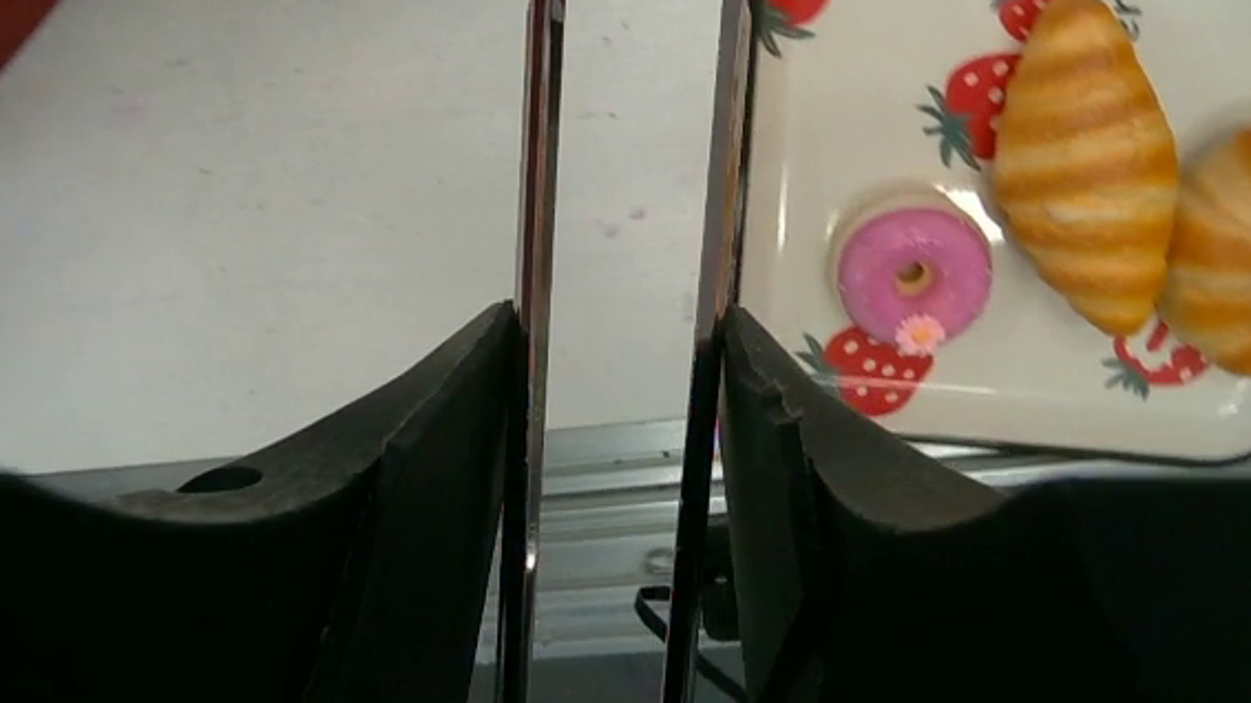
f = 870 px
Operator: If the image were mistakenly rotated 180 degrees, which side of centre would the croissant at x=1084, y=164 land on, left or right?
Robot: left
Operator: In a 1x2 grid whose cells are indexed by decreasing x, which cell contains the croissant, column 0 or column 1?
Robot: column 0
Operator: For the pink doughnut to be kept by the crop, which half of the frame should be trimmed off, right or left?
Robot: left
